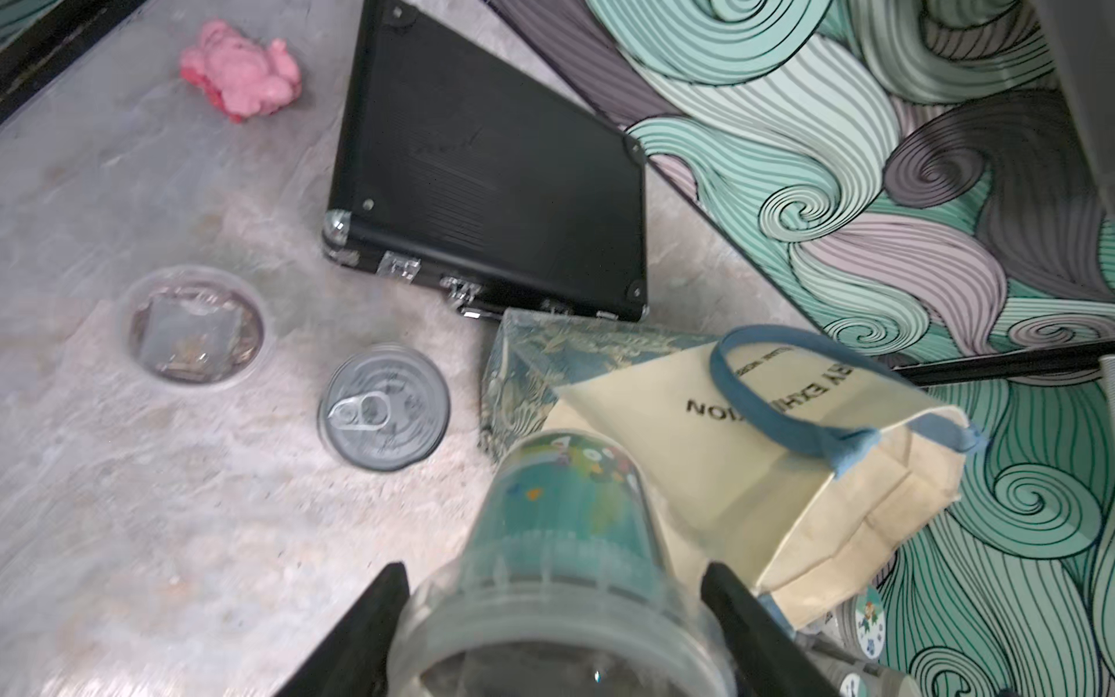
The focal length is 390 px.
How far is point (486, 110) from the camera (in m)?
0.34
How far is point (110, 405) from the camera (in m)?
0.23
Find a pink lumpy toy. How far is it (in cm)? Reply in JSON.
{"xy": [241, 75], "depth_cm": 26.4}
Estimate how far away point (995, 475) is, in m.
0.66
